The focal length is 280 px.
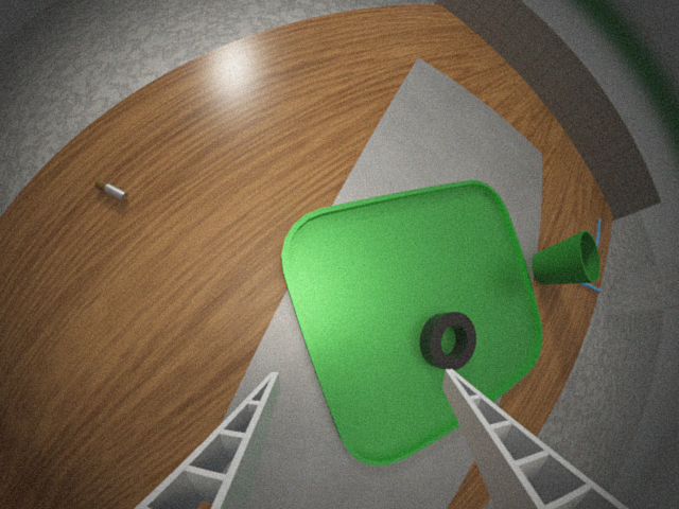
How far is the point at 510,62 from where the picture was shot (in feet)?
1.493

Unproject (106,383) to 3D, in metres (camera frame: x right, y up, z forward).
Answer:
(-0.214, -0.119, 0.170)

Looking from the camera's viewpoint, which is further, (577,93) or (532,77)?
(532,77)

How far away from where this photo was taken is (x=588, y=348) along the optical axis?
4.589 ft

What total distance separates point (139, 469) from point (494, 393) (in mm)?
385

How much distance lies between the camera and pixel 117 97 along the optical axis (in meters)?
0.948

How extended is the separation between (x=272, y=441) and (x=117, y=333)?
0.554ft

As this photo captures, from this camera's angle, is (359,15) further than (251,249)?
Yes

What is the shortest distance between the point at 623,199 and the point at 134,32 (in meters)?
2.554

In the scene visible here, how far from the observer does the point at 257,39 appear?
0.954 feet

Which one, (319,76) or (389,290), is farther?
(319,76)

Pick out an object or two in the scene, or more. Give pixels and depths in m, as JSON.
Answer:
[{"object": "tray", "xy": [387, 300], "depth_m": 0.249}, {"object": "battery", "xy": [111, 190], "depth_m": 0.198}, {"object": "cup", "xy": [568, 261], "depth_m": 0.251}]

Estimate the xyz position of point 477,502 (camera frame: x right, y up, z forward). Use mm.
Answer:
(183, -328, 227)

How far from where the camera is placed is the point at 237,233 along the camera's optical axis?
23.4 centimetres

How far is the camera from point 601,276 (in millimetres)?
383

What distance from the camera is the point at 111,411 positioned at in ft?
0.540

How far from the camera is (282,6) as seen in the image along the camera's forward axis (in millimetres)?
1354

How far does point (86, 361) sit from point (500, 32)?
90.4cm
